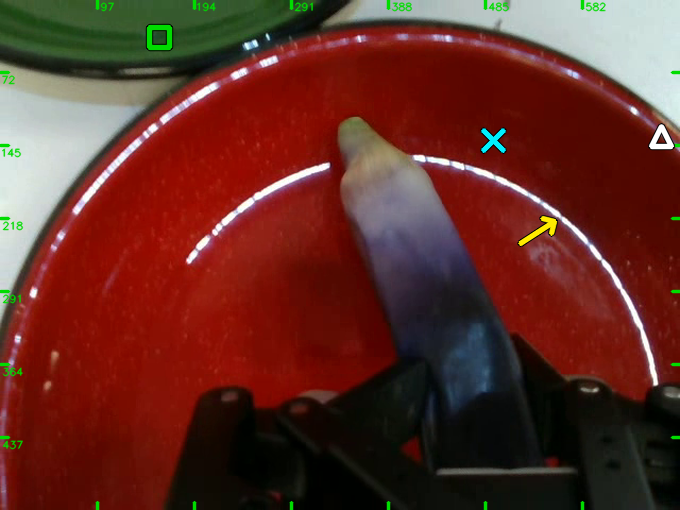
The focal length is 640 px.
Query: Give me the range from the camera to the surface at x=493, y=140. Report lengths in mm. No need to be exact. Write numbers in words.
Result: Two hundred twenty-five millimetres.
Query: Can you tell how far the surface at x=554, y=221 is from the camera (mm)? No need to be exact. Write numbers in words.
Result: Two hundred thirty-two millimetres.
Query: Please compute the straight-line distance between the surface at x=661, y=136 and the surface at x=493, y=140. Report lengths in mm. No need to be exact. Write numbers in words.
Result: Fifty-two millimetres.
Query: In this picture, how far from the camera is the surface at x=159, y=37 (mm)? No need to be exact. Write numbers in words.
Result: Two hundred fifteen millimetres.
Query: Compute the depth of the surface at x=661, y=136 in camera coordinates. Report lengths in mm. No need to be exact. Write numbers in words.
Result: Two hundred one millimetres.
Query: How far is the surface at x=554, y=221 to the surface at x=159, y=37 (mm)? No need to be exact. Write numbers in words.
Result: One hundred fifty millimetres.
